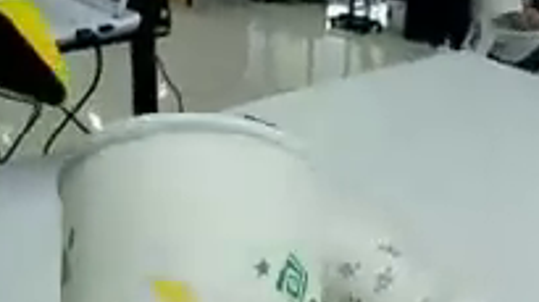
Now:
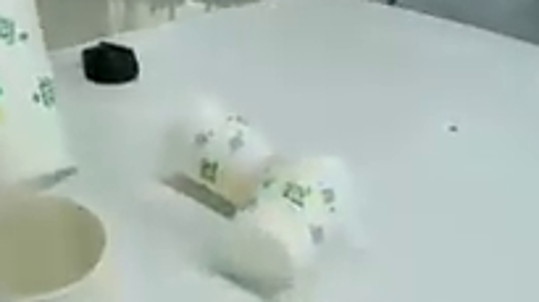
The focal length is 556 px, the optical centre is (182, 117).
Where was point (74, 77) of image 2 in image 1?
hidden
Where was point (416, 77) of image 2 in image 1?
out of view
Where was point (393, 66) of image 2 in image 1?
out of view
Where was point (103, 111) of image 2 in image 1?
hidden
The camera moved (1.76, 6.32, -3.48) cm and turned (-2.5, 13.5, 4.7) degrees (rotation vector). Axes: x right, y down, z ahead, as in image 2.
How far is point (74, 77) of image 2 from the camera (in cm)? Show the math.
Match in image 1: hidden, so can't triangulate
Depth by eye: about 66.9 cm
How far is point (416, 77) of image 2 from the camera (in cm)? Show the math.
Match in image 1: out of view, so can't triangulate
Depth by eye: about 72.1 cm
